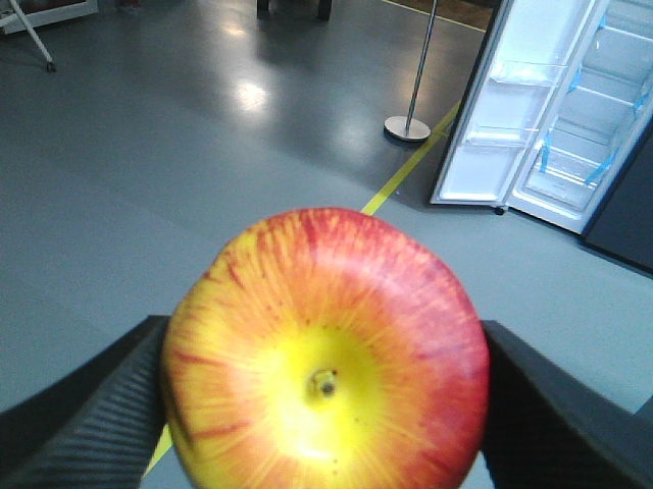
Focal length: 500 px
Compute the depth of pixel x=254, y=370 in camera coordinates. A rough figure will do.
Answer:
Around 10 cm.
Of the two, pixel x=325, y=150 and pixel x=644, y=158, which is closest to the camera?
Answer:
Pixel x=644, y=158, it seems.
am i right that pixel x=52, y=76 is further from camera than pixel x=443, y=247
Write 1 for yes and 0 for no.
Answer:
1
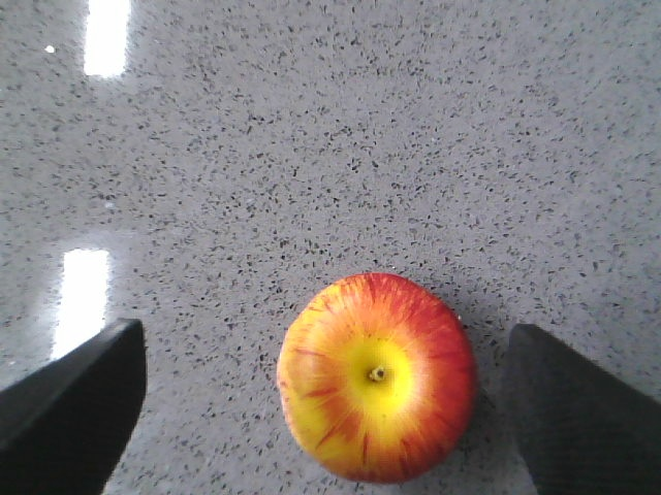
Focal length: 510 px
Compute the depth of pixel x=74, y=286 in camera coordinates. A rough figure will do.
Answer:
Around 25 cm.
